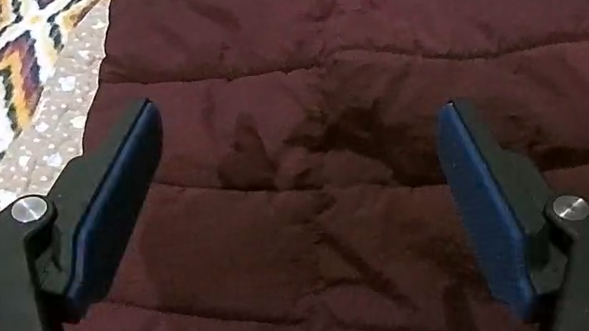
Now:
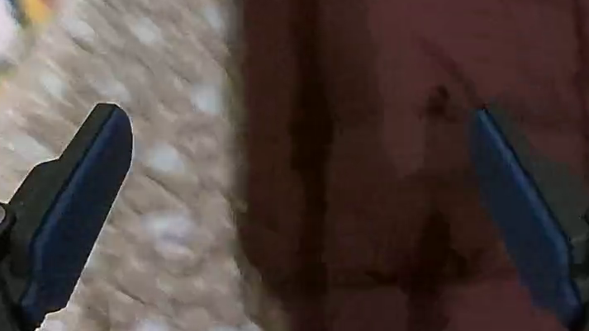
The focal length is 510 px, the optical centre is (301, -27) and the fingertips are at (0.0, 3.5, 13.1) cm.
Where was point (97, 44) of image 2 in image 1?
[51, 136]
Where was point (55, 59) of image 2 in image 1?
[27, 146]
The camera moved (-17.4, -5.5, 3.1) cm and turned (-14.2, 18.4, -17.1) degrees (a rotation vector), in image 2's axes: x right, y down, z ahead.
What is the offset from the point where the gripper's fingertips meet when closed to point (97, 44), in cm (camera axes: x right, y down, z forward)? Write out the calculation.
Same point in image 1: (51, 136)
Lens distortion: too large to triangulate
Depth by eye ≈ 19.8 cm
Right of the camera ≈ -8.5 cm
Down from the camera ≈ 3.0 cm
Offset = (right, down, depth) - fingertips = (-8.5, 3.0, 19.8) - (0.0, 3.5, 13.1) = (-8.5, -0.5, 6.7) cm
Would the fingertips close on that exact spot? no
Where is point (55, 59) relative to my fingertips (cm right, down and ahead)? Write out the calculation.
Same point in image 1: (27, 146)
Lens distortion: too large to triangulate
Depth by eye ≈ 18.8 cm
Right of the camera ≈ -10.0 cm
Down from the camera ≈ 3.5 cm
Offset = (right, down, depth) - fingertips = (-10.0, 3.5, 18.8) - (0.0, 3.5, 13.1) = (-10.0, 0.0, 5.7) cm
Would the fingertips close on that exact spot? no
